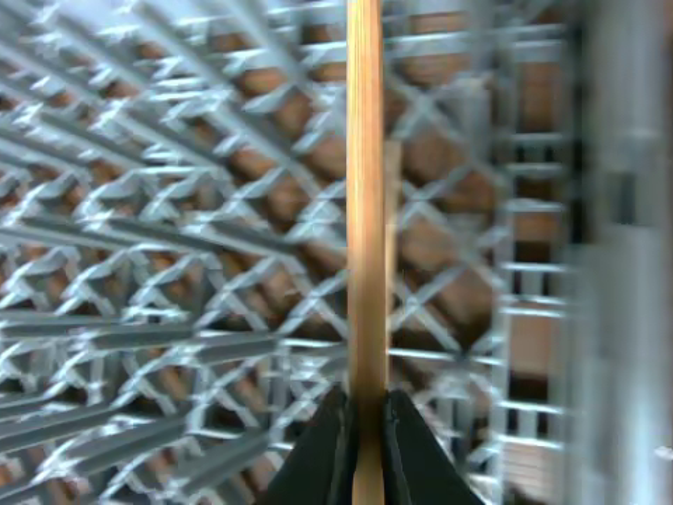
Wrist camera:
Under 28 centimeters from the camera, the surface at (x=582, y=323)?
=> Yes.
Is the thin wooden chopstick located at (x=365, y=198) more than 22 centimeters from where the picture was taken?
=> No.
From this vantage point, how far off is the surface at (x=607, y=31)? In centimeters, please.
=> 17.9 centimeters.
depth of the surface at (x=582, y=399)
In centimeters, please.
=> 17.2 centimeters.
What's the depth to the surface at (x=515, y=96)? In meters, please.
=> 0.239 meters.
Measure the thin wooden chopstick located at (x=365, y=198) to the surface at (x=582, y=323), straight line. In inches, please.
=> 5.2 inches.
